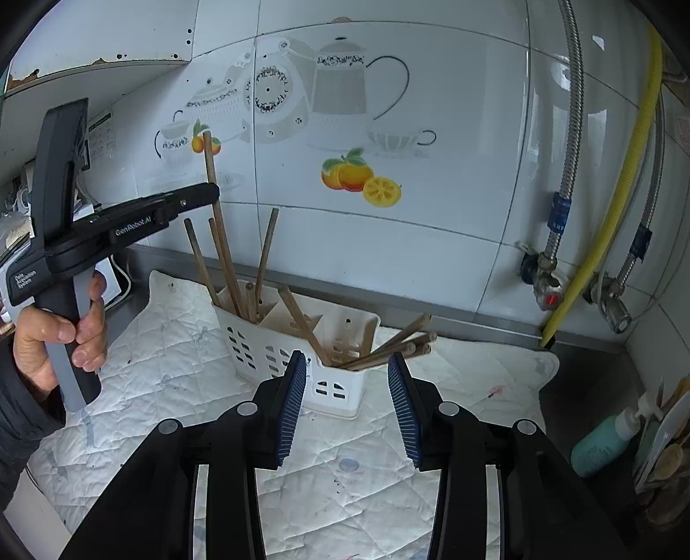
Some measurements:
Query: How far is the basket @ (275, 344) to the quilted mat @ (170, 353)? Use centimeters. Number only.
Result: 26.6
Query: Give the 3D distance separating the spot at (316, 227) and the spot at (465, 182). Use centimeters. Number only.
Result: 20.0
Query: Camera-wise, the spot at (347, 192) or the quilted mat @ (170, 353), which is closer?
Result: spot at (347, 192)
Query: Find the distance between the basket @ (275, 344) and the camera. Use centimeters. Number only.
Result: 27.6
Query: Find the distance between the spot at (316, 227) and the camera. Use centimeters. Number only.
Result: 35.8
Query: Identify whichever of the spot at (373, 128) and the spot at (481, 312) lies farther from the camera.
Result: spot at (481, 312)
